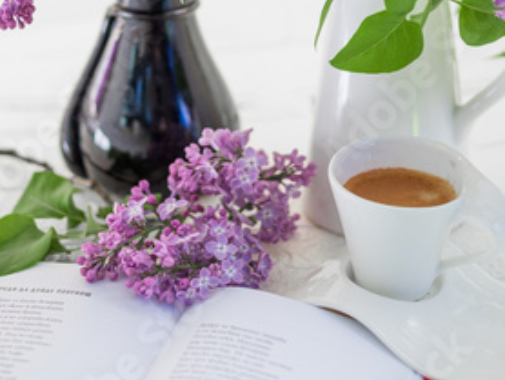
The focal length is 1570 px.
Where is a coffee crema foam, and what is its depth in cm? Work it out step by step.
Location: (402, 188)
Endpoints: (346, 182), (455, 191)
Size in pixels = √((455 − 346)² + (191 − 182)²) = 109 px
True size ≈ 6.4 cm
Depth = focal length × true size / size in pixels = 1570 × 6.4 / 109 = 92.2 cm
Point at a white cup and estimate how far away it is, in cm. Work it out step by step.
Location: (393, 228)
Endpoints: (395, 139), (398, 297)
Size in pixels = √((398 − 395)² + (297 − 139)²) = 158 px
True size ≈ 9.0 cm
Depth = focal length × true size / size in pixels = 1570 × 9.0 / 158 = 89.4 cm
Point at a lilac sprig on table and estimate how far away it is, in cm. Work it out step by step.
Location: (200, 226)
Endpoints: (89, 280), (307, 162)
Size in pixels = √((307 − 89)² + (280 − 162)²) = 248 px
True size ≈ 14.6 cm
Depth = focal length × true size / size in pixels = 1570 × 14.6 / 248 = 92.4 cm
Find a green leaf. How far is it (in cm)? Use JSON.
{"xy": [15, 253], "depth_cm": 95.8}
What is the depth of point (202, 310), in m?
0.892
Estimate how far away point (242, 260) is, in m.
0.918
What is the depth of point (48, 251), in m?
0.964
